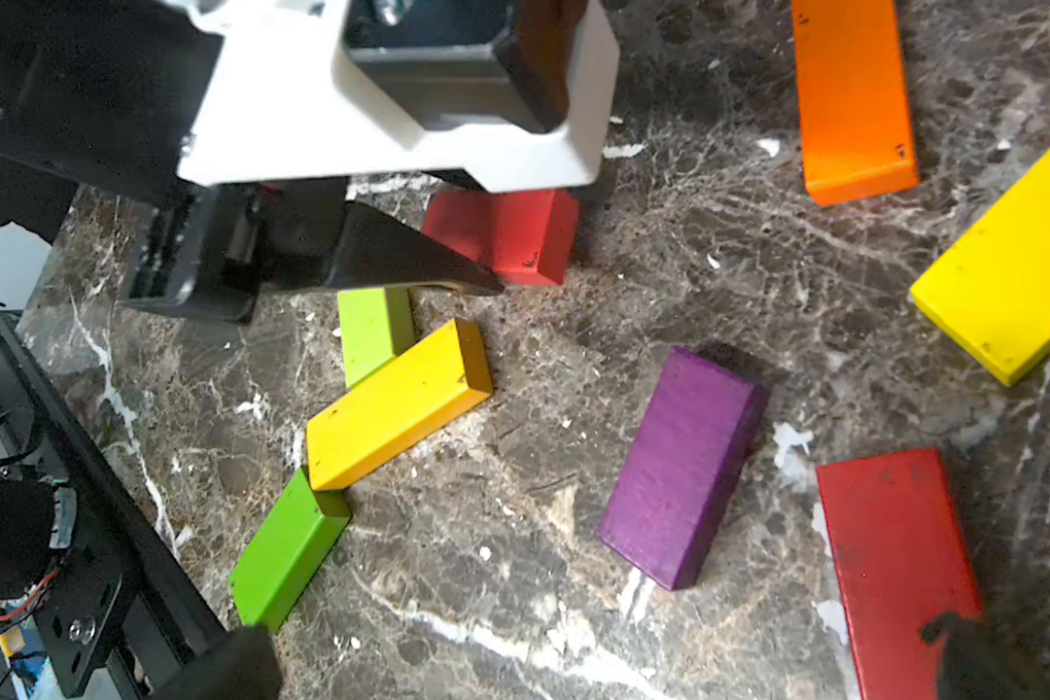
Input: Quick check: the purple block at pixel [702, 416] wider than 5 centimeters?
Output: no
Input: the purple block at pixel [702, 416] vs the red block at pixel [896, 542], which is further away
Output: the purple block
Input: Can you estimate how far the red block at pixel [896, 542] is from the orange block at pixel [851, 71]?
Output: 12.1 centimeters
